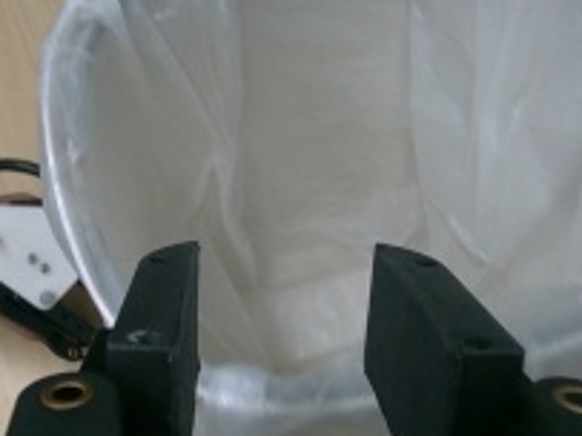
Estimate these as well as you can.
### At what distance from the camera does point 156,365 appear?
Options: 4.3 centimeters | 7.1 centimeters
7.1 centimeters

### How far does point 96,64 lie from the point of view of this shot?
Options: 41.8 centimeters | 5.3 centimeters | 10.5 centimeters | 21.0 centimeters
21.0 centimeters

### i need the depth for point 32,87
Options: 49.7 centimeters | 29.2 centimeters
49.7 centimeters

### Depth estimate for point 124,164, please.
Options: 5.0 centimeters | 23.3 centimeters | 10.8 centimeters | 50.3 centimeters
23.3 centimeters

